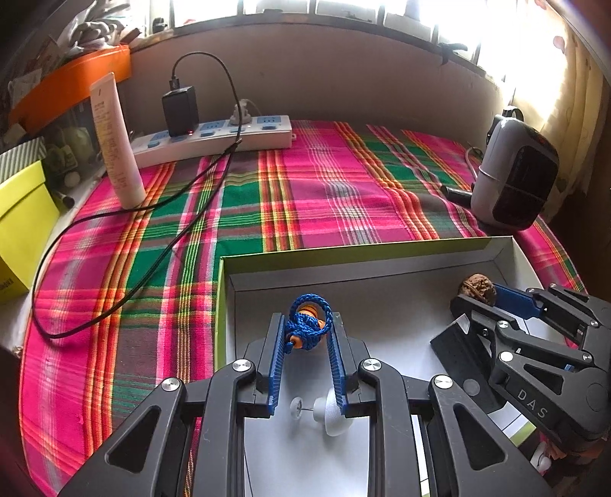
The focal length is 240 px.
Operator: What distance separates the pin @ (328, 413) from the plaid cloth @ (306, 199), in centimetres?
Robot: Approximately 17.5 centimetres.
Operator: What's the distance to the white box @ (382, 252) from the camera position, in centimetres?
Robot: 14.0 centimetres, roughly.
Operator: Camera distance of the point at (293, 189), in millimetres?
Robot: I'd say 220 millimetres.
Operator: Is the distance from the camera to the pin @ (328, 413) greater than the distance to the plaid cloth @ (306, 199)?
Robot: no
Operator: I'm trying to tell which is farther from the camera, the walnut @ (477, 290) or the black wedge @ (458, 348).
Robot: Looks like the walnut.
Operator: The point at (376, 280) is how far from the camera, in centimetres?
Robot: Roughly 15.7 centimetres from the viewpoint.
